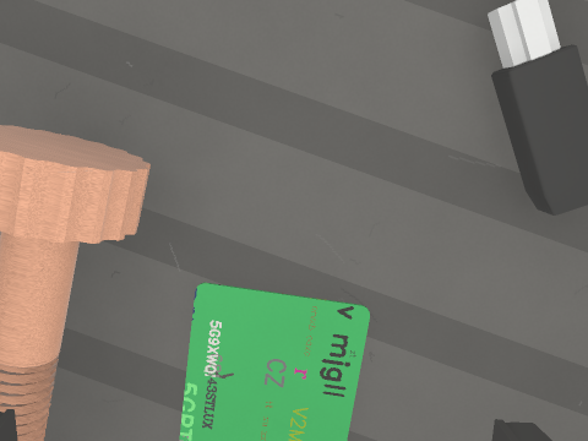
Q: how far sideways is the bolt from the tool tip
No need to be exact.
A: 2 inches to the left
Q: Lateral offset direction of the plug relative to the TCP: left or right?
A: right
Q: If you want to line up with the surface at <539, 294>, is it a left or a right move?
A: right
